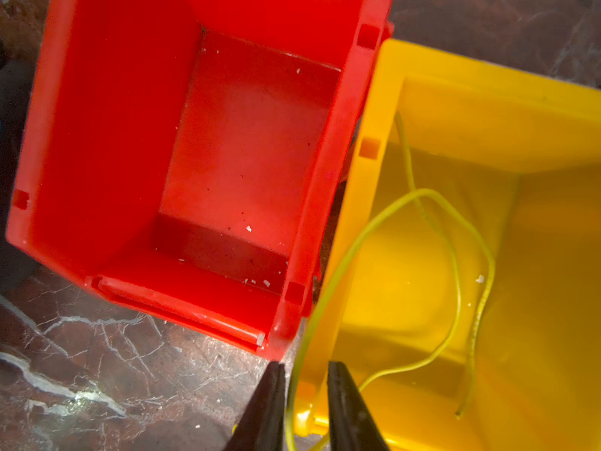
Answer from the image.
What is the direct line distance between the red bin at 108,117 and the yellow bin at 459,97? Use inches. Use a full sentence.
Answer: The 3D distance between the red bin at 108,117 and the yellow bin at 459,97 comes to 6 inches.
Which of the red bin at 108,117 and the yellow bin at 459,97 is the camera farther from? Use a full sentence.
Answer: In this photo, of the red bin at 108,117 and the yellow bin at 459,97, the more distant one is the red bin.
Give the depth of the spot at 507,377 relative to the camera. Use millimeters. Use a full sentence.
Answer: Measured from the camera, the spot at 507,377 is 129 millimeters away.
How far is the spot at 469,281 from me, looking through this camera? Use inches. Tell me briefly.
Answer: The spot at 469,281 is at a depth of 6 inches.
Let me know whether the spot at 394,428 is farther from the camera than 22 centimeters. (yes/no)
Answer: No.
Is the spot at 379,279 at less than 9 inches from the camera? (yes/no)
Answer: Yes.
